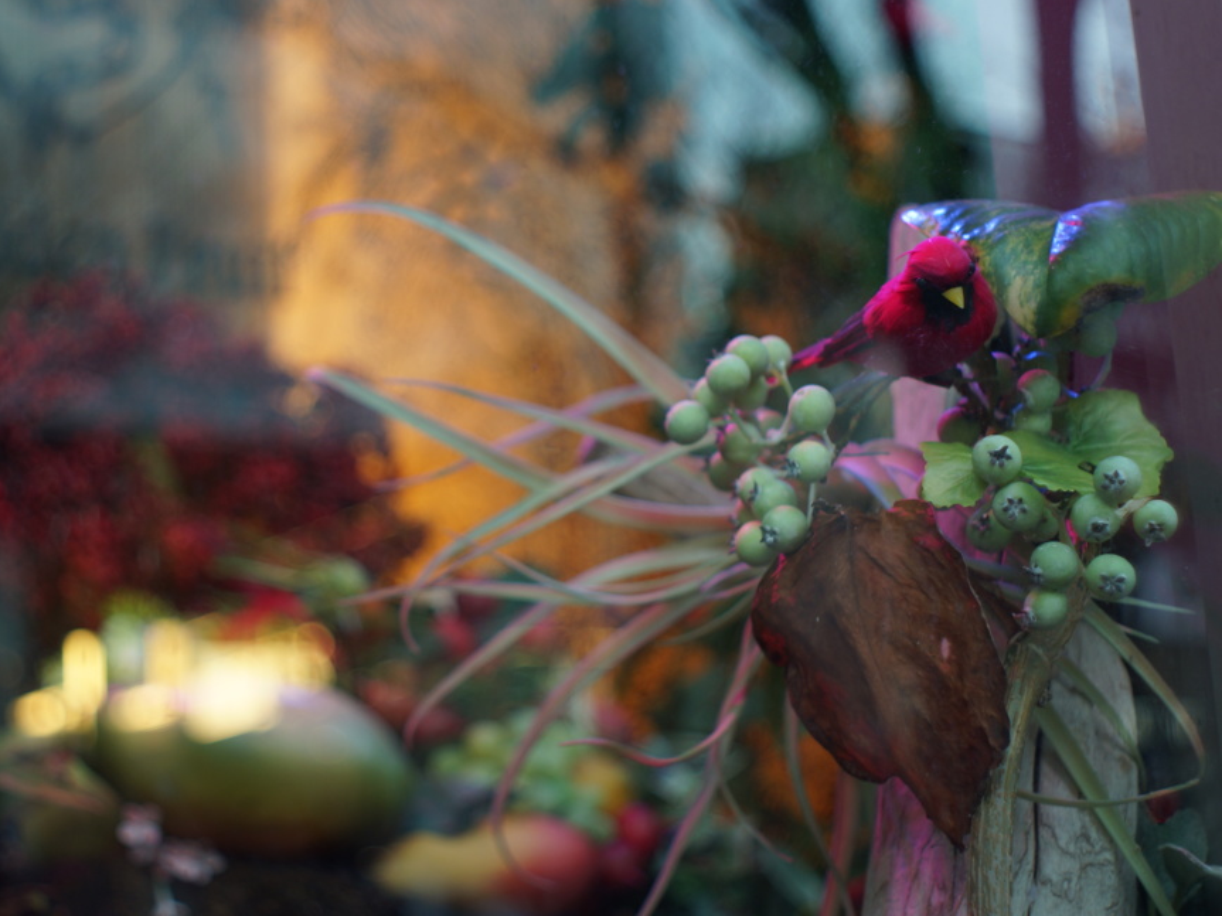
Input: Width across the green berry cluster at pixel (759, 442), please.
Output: Roughly 0.053 m.
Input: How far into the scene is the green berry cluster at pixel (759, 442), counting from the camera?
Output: Roughly 0.498 m.
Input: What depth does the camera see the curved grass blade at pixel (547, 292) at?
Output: Roughly 0.584 m.
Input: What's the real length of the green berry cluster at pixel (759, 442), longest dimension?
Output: Roughly 0.075 m.
